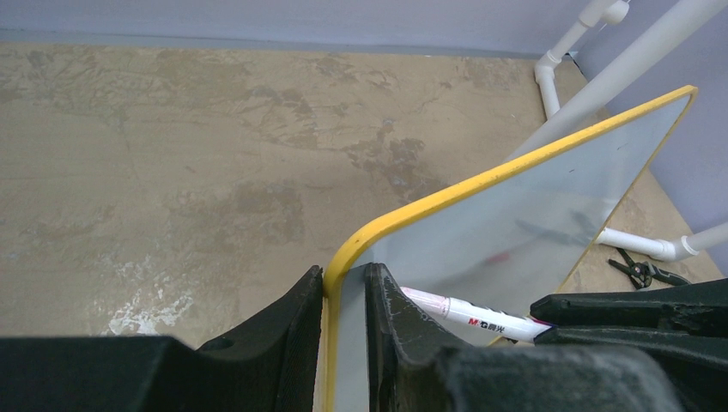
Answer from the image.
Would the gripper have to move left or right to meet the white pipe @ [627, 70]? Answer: right
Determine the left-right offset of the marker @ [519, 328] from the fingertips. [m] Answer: 0.070 m right
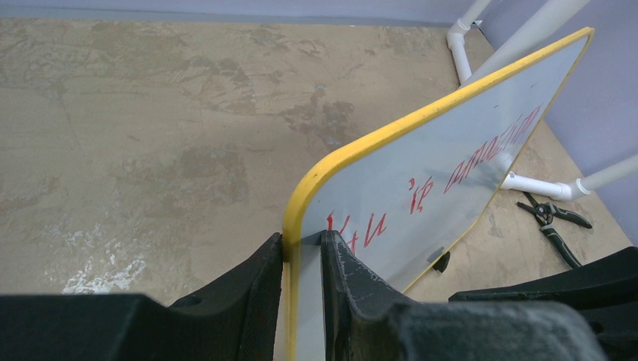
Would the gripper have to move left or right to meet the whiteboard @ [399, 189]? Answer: right
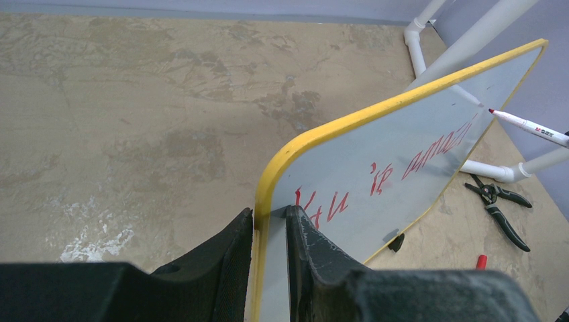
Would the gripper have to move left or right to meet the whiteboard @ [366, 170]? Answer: right
